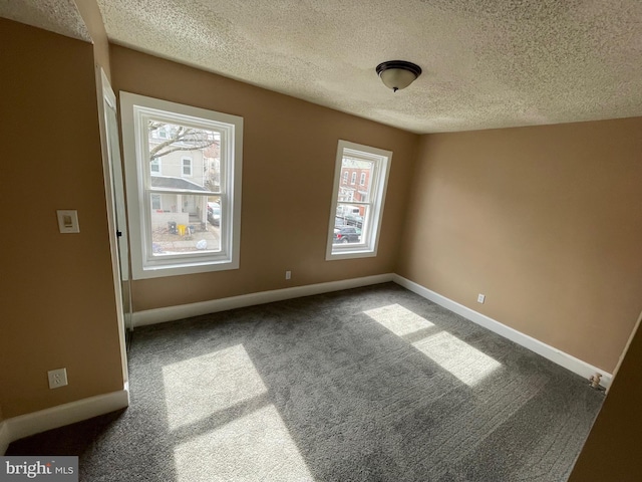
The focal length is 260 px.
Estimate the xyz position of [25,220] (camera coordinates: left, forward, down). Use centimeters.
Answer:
(144, 125, -10)

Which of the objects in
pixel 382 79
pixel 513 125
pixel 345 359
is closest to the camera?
pixel 382 79

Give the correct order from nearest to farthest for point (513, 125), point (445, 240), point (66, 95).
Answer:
point (66, 95) → point (513, 125) → point (445, 240)

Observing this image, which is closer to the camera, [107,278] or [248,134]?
[107,278]

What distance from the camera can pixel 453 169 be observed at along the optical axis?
3441 millimetres

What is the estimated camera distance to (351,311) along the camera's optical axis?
3.21 meters

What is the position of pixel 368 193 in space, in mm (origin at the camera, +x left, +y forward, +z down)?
(-726, 3898, -726)

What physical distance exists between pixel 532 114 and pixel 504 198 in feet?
2.95

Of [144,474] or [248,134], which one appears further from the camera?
[248,134]

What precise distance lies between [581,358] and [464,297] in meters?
1.16

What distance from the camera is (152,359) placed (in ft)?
6.89

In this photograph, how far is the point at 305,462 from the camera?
1.45m

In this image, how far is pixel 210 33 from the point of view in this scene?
165 cm

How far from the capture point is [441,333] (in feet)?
9.49

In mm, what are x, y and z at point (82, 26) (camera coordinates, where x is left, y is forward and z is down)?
(1052, 1130, -946)

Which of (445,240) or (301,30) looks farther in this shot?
(445,240)

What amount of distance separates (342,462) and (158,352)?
170 centimetres

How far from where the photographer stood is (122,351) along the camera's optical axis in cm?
165

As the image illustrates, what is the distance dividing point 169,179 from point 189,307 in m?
1.32

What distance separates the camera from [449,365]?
7.81 feet

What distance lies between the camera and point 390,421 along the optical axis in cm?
175

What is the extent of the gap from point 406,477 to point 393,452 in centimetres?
14

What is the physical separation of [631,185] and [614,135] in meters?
0.46
